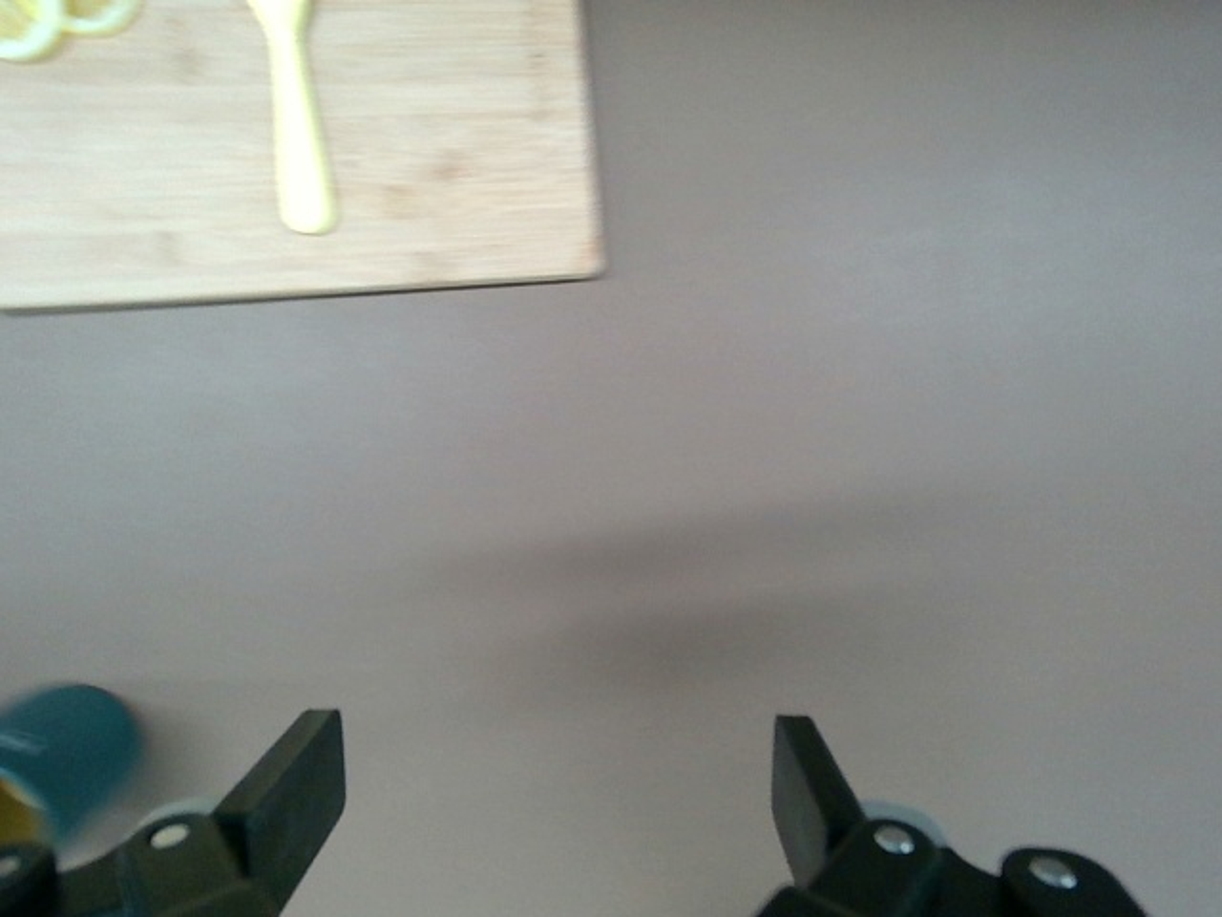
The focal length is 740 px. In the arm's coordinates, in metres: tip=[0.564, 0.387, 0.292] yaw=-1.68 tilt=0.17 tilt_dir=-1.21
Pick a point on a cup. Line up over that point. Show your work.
Cup: at (67, 753)
Going straight down, the gripper lands at: (523, 540)
Offset right in the picture ≈ -0.230 m
Offset up in the picture ≈ -0.091 m
Picture right, in the arm's axes = (cos(yaw), sin(yaw)) = (cos(-1.68), sin(-1.68)) = (-0.109, -0.994)
Picture up, in the arm's axes = (-sin(yaw), cos(yaw)) = (0.994, -0.109)
Move = offset right * picture right + offset up * picture up = -0.230 * (-0.109, -0.994) + (-0.091) * (0.994, -0.109) = (-0.065, 0.239) m
Target = tip + move = (0.564, 0.387) + (-0.065, 0.239) = (0.499, 0.626) m
Length of the move = sqrt((-0.065)^2 + 0.239^2) = 0.248 m
Lined up to begin with (within 0.02 m)? 0.248 >= 0.02, so no
